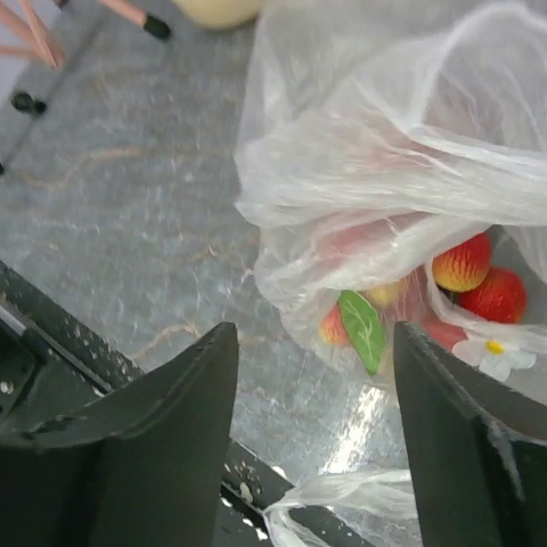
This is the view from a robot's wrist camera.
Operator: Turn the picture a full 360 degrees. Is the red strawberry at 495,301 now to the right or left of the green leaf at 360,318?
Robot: right
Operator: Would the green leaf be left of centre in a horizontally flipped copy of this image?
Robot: yes
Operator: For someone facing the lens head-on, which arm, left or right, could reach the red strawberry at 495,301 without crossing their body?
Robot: left
